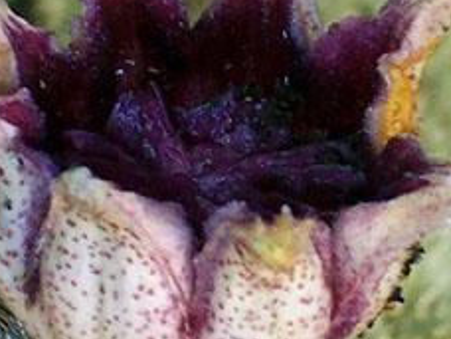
the purple speckled petal near (113,286) to the fleshy petal lobe near (418,38) dist: 1.7 centimetres
camera depth of the point at (175,46): 11.5 centimetres
distance camera to the purple speckled petal near (113,286): 10.6 centimetres
real distance the dark purple flower center near (212,94) to the point at (283,123): 0.4 centimetres
distance camera to the dark purple flower center near (212,94): 11.5 centimetres
camera depth of the fleshy petal lobe near (418,38): 11.0 centimetres
camera depth of the point at (109,110): 11.3 centimetres
